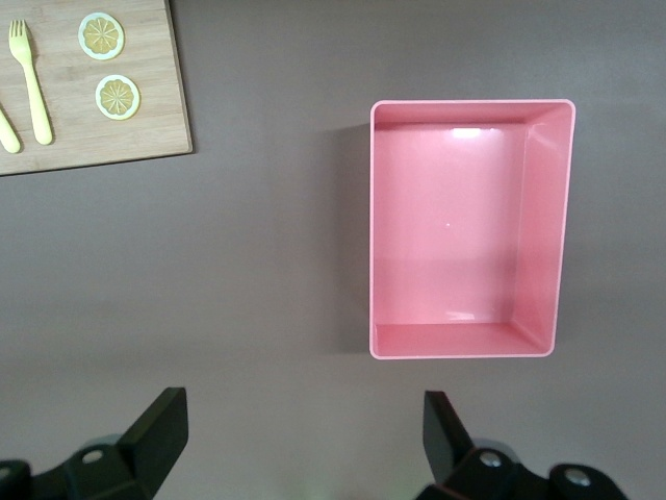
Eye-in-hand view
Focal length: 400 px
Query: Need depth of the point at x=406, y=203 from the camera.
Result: 588 mm.
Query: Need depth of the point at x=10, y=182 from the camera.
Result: 581 mm.
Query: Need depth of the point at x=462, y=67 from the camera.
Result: 554 mm.
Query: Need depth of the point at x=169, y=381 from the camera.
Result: 636 mm.
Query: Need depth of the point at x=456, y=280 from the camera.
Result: 608 mm.
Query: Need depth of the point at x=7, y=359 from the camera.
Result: 630 mm.
